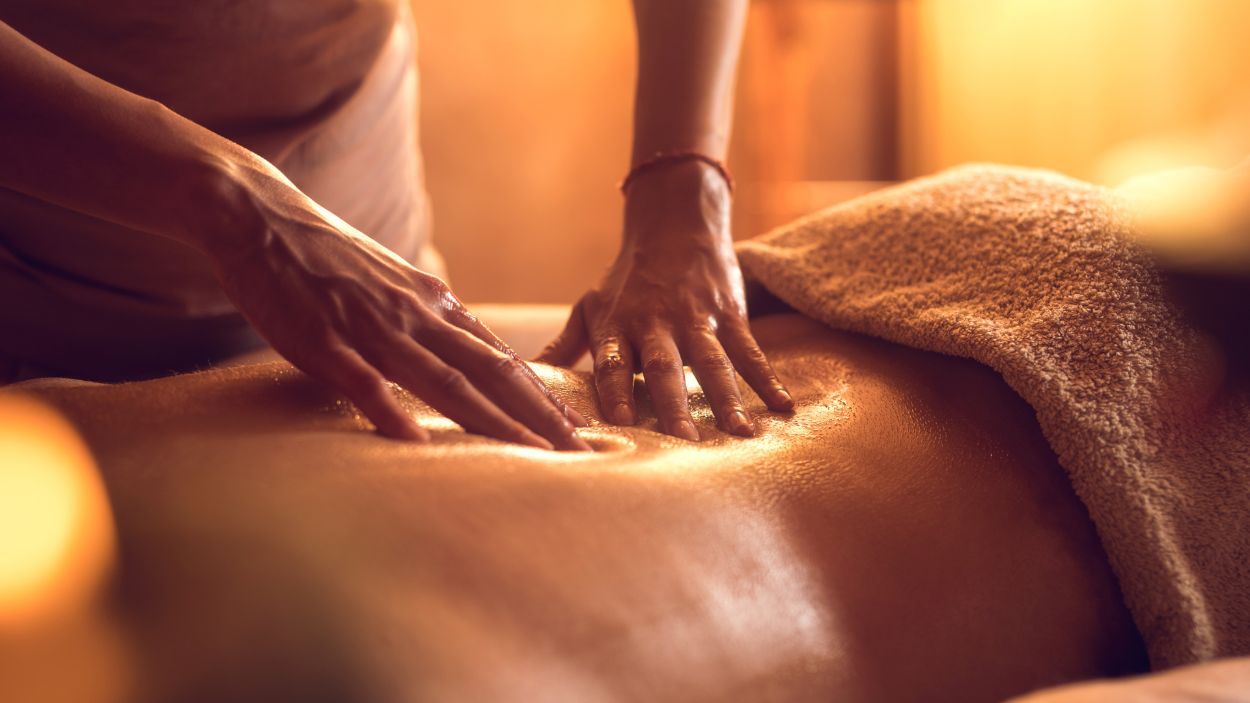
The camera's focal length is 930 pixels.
- What size is the red beaded bracelet at pixel x=674, y=160 along its longest edge in cm? No need to be exact. Return JSON.
- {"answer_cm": 6}
